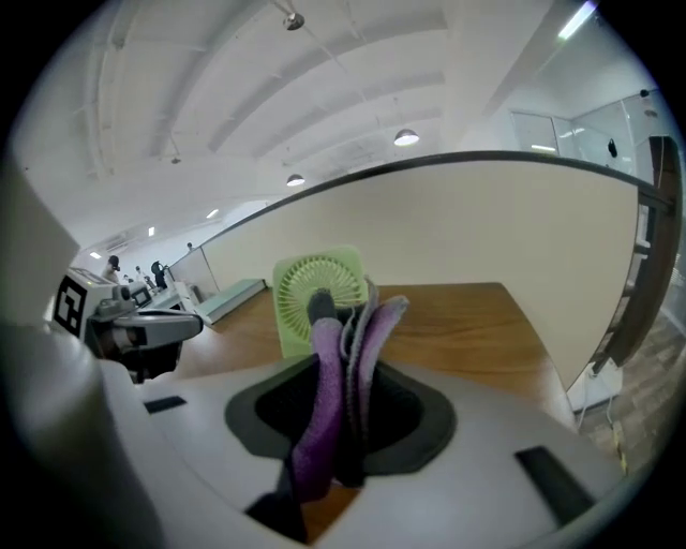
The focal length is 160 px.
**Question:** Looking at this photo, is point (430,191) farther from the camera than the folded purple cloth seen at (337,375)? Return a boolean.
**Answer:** True

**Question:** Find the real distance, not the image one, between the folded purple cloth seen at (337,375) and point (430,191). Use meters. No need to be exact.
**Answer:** About 0.33 meters.

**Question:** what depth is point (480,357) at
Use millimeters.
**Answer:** Close to 160 millimeters.

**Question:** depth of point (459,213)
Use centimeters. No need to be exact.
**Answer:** The camera is 26 centimeters from point (459,213).

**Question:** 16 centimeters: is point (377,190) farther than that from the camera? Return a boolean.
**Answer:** True

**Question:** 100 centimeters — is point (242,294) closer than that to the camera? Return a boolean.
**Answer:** True

